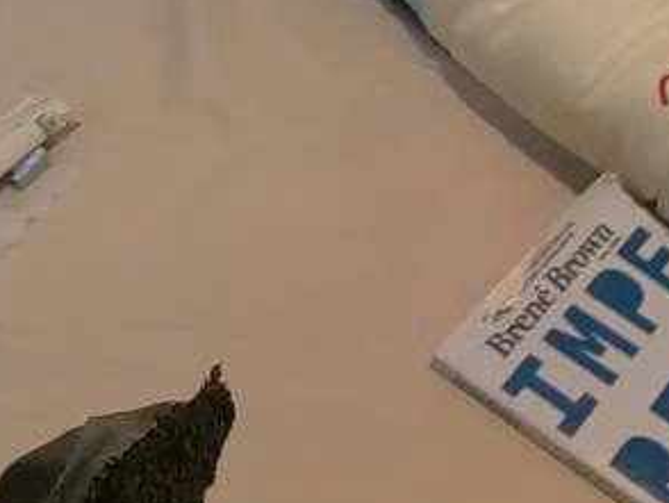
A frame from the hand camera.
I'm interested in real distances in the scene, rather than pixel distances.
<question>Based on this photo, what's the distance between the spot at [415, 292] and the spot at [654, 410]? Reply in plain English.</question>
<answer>13.4 cm</answer>
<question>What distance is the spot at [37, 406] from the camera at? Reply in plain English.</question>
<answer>42.3 cm from the camera.</answer>
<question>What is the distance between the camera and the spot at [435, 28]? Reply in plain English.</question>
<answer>Depth: 58.4 cm.</answer>
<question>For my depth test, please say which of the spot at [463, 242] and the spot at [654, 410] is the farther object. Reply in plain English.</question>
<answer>I think the spot at [463, 242].</answer>
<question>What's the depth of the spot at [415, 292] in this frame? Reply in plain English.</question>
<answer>That's 48.0 cm.</answer>
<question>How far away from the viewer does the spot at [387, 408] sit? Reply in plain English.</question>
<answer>Close to 43.4 cm.</answer>
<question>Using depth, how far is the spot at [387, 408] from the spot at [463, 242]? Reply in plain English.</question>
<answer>Approximately 11.5 cm.</answer>
